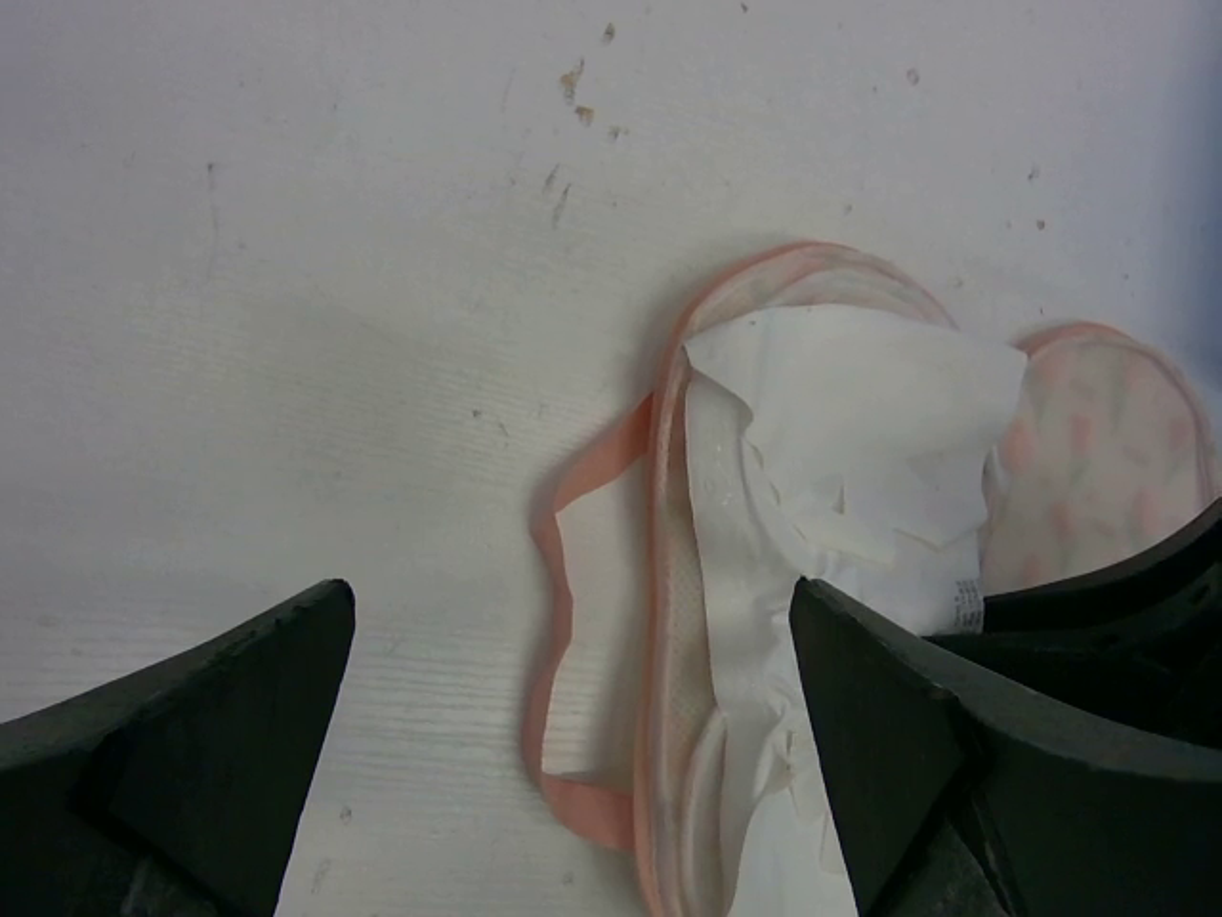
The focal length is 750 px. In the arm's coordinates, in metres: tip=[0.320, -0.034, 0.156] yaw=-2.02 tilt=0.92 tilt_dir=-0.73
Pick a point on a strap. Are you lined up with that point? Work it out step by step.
Strap: pixel (592, 810)
Going straight down, the gripper lands at: (467, 538)
Gap right in the picture ~ 0.050 m
Gap up in the picture ~ -0.110 m
Picture right, in the arm's axes = (cos(yaw), sin(yaw)) = (cos(-2.02), sin(-2.02)) = (-0.434, -0.901)
Picture up, in the arm's axes = (-sin(yaw), cos(yaw)) = (0.901, -0.434)
Move = gap right * picture right + gap up * picture up = 0.050 * (-0.434, -0.901) + (-0.110) * (0.901, -0.434) = (-0.121, 0.003) m
New position = tip + move = (0.320, -0.034) + (-0.121, 0.003) = (0.199, -0.031) m
Distance to move = sqrt((-0.121)**2 + 0.003**2) = 0.121 m
Lined up (within 0.02 m)? 0.121 >= 0.02, so no
